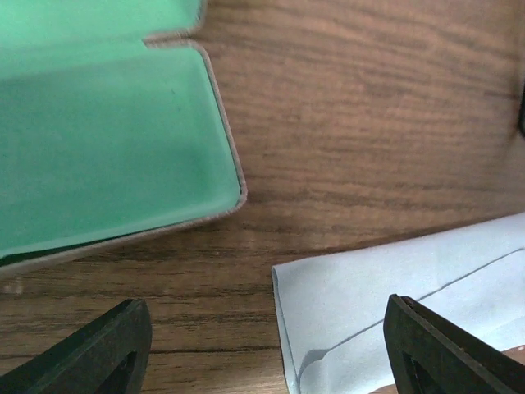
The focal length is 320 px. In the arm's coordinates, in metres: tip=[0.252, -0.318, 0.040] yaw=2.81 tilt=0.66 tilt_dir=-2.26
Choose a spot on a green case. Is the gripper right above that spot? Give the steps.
Green case: at (117, 149)
Spot straight below the gripper: (247, 303)
Offset right in the image: about -0.051 m
Offset up in the image: about 0.058 m
Image right, in the arm's axes = (cos(yaw), sin(yaw)) = (cos(2.81), sin(2.81)) = (-0.946, 0.326)
Image up, in the arm's axes = (-sin(yaw), cos(yaw)) = (-0.326, -0.946)
Move = offset right * image right + offset up * image up = -0.051 * (-0.946, 0.326) + 0.058 * (-0.326, -0.946) = (0.029, -0.071) m
Target = tip + move = (0.252, -0.318) + (0.029, -0.071) = (0.281, -0.389) m
Length of the move = sqrt(0.029^2 + (-0.071)^2) = 0.077 m
Lined up (within 0.02 m)? 0.077 >= 0.02, so no
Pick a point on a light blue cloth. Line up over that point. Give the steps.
Light blue cloth: at (465, 272)
Spot straight below the gripper: (247, 303)
Offset right in the image: about 0.104 m
Offset up in the image: about 0.009 m
Image right, in the arm's axes = (cos(yaw), sin(yaw)) = (cos(2.81), sin(2.81)) = (-0.946, 0.326)
Image up, in the arm's axes = (-sin(yaw), cos(yaw)) = (-0.326, -0.946)
Move = offset right * image right + offset up * image up = 0.104 * (-0.946, 0.326) + 0.009 * (-0.326, -0.946) = (-0.101, 0.025) m
Target = tip + move = (0.252, -0.318) + (-0.101, 0.025) = (0.151, -0.293) m
Length of the move = sqrt((-0.101)^2 + 0.025^2) = 0.104 m
Lined up to begin with (within 0.02 m)? 0.104 >= 0.02, so no
